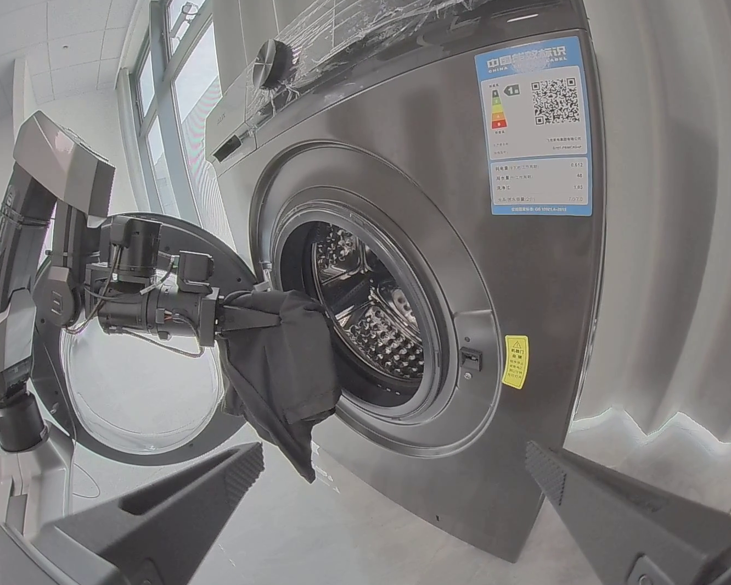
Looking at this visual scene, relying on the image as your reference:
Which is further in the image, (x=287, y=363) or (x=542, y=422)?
(x=287, y=363)

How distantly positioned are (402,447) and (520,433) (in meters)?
0.227

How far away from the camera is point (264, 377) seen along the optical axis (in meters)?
0.336

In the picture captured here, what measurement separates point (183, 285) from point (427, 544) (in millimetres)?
612

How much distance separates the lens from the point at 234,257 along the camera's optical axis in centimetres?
47.0

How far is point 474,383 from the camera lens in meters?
0.260

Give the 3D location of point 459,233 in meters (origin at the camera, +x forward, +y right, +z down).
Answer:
(0.209, 0.071, -0.046)

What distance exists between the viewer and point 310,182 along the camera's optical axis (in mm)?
322

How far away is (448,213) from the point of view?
21.0cm

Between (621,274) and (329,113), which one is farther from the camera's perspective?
(621,274)

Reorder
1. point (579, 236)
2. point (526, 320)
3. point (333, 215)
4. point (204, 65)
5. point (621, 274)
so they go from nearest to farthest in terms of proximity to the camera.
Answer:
point (579, 236), point (526, 320), point (333, 215), point (621, 274), point (204, 65)

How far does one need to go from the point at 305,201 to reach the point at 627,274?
0.606m

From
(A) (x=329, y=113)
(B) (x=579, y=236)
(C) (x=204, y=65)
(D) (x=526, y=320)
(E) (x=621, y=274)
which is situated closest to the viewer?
(B) (x=579, y=236)

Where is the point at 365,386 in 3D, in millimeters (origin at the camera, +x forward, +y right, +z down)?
(478, -1, 163)

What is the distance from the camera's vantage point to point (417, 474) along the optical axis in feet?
1.334

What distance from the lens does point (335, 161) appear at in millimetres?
277

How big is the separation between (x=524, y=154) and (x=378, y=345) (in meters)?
0.473

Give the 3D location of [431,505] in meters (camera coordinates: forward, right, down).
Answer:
(0.423, 0.110, 0.379)

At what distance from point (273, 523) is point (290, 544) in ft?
0.241

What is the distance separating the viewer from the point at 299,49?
0.776 feet

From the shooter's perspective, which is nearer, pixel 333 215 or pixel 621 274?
pixel 333 215

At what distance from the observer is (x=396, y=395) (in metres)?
0.444

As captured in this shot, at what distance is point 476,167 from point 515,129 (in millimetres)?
37
